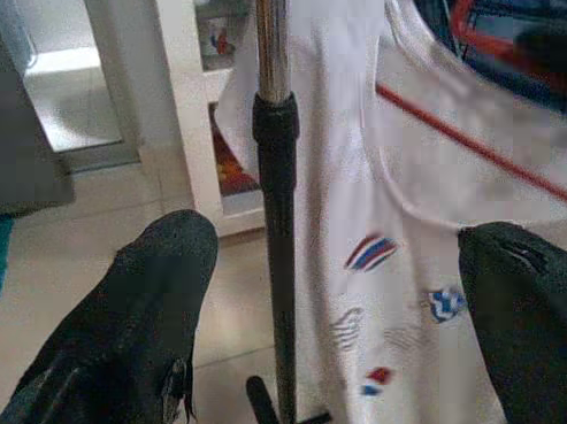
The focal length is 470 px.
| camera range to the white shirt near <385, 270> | 40.3 cm |
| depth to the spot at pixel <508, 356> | 8.0 cm |
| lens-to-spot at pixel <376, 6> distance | 30.3 cm |
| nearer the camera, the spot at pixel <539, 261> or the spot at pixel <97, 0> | The spot at pixel <539, 261> |
